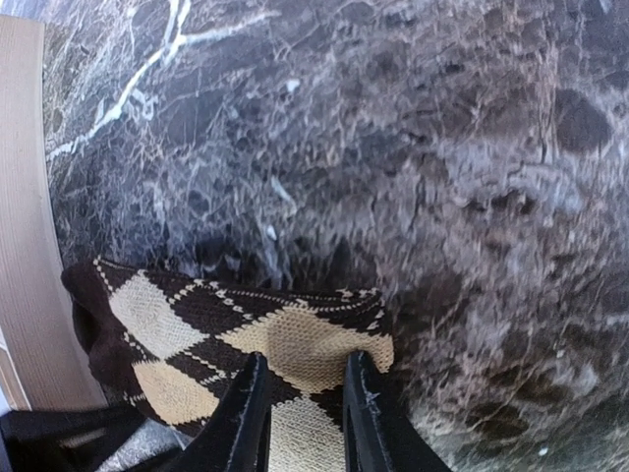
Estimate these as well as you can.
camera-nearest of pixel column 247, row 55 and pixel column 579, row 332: Pixel column 579, row 332.
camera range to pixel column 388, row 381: 0.092 metres.
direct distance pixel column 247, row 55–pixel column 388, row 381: 0.110 metres.
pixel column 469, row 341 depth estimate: 0.080 metres.
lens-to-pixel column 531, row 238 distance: 0.070 metres.
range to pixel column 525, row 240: 0.070 metres.
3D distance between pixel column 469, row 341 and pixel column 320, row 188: 0.059 metres.
